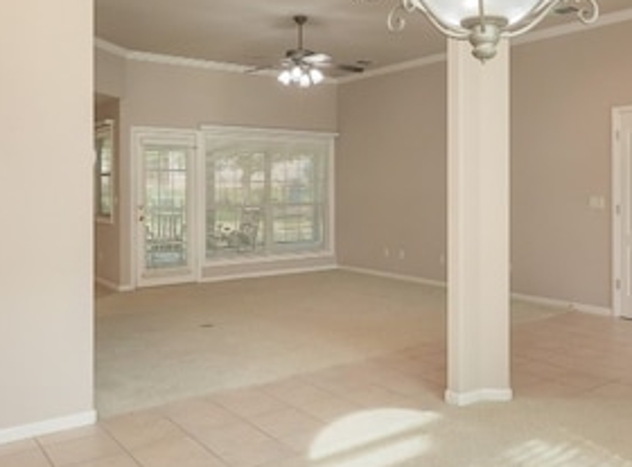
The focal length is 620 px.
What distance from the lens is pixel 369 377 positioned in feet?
14.1

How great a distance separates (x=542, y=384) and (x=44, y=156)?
333 cm

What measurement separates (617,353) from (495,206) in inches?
80.5

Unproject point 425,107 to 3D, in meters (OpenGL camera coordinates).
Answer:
(1.51, 1.71, -8.14)

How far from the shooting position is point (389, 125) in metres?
8.75

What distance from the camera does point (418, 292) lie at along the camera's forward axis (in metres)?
7.71

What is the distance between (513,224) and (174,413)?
479 centimetres

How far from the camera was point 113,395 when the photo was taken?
4.14 meters

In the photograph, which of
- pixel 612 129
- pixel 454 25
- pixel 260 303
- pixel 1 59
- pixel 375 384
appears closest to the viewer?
pixel 454 25

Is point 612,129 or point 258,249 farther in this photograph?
point 258,249

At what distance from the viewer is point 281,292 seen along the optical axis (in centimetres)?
789

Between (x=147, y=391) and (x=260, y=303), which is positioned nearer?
(x=147, y=391)

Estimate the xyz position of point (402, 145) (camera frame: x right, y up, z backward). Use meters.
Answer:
(1.26, 1.25, -8.56)

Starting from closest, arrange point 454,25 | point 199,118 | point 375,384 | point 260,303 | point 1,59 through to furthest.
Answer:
point 454,25 → point 1,59 → point 375,384 → point 260,303 → point 199,118

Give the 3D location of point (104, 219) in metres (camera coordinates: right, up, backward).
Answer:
(-2.79, 0.21, -8.77)

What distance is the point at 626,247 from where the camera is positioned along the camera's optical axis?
5944 millimetres

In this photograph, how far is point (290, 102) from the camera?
934 centimetres

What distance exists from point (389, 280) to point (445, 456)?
5.63 metres

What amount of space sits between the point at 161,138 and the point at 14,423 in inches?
218

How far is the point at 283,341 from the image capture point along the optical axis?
5396 mm

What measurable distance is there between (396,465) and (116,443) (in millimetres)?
1464

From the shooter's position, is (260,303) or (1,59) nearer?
(1,59)

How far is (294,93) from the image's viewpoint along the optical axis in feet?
30.7
